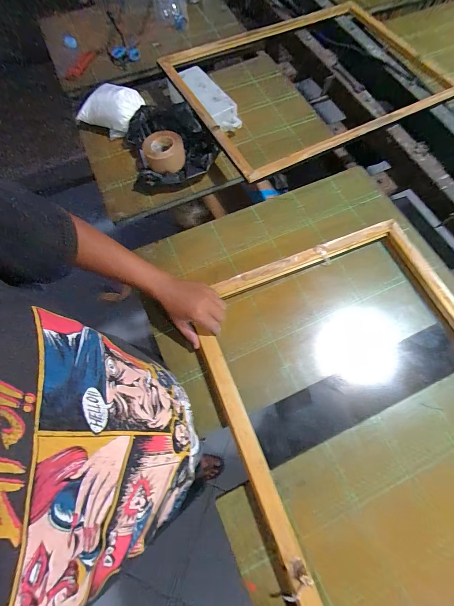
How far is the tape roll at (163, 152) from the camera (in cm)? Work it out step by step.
Edge pixels: (142, 152), (185, 152)
Physical size ≈ 10.3 cm
Apparent size = 185 - 142 = 43 px
Focal length ≈ 280 px
Distance = focal length × physical size / apparent size = 280 × 10.3 / 43 = 67.1 cm
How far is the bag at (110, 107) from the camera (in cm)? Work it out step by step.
Edge pixels: (75, 119), (145, 102)
Physical size ≈ 17.9 cm
Apparent size = √((145 - 75)² + (119 - 102)²) = 72 px
Distance = focal length × physical size / apparent size = 280 × 17.9 / 72 = 69.6 cm
